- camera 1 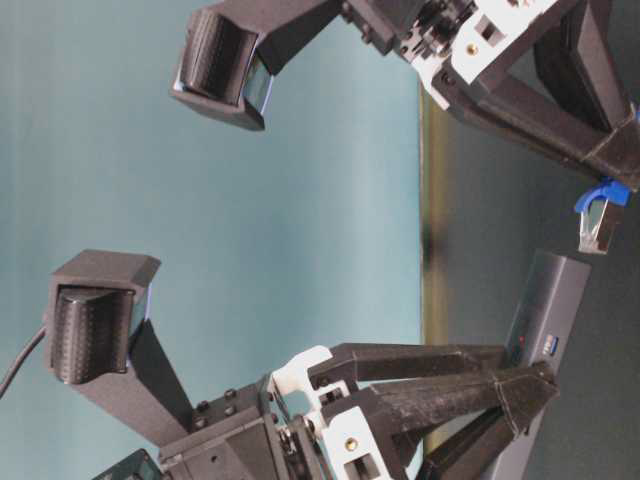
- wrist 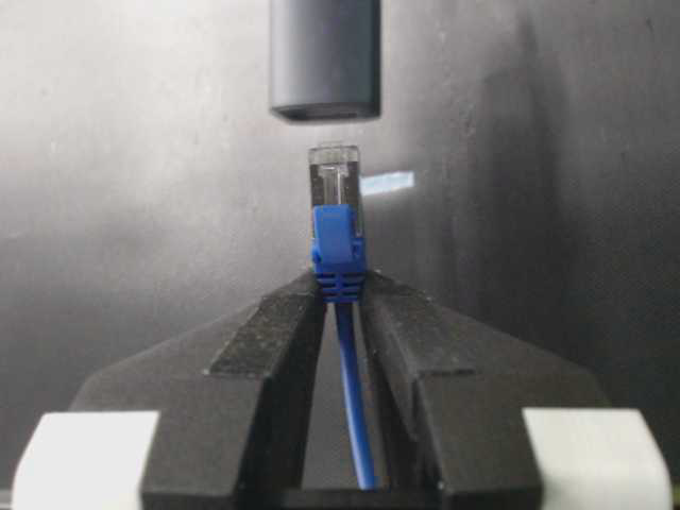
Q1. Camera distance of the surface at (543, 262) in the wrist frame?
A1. approximately 8.8 inches

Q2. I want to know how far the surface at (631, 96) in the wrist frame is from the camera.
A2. approximately 9.2 inches

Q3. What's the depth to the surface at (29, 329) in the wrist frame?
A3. approximately 9.6 inches

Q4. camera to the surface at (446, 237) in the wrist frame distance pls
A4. approximately 9.1 inches

